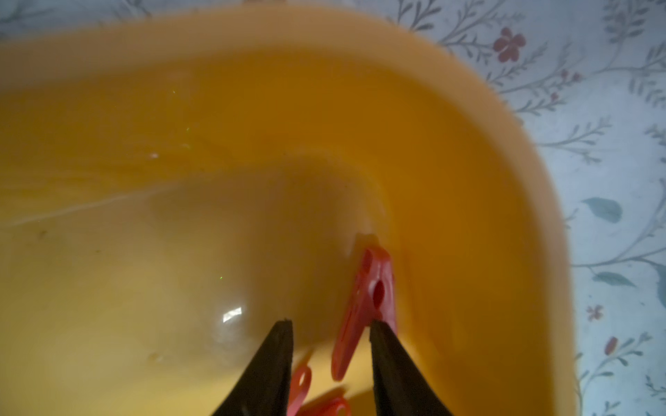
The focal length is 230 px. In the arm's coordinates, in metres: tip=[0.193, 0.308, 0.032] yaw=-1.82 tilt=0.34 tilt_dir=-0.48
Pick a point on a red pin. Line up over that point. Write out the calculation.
Red pin: at (375, 284)
Going straight down, the gripper lands at: (329, 318)
Offset right in the picture ≈ 0.019 m
Offset up in the picture ≈ 0.018 m
Picture right, in the arm's axes = (cos(yaw), sin(yaw)) = (cos(-1.82), sin(-1.82)) = (-0.247, -0.969)
Picture up, in the arm's axes = (-sin(yaw), cos(yaw)) = (0.969, -0.247)
Move = offset right · picture right + offset up · picture up = 0.019 · (-0.247, -0.969) + 0.018 · (0.969, -0.247) = (0.013, -0.023) m
Target = tip + move = (0.193, 0.308) + (0.013, -0.023) = (0.206, 0.285) m
Distance to move = √(0.013² + (-0.023)²) = 0.026 m
Lined up before moving (within 0.02 m)? 0.026 ≥ 0.02, so no
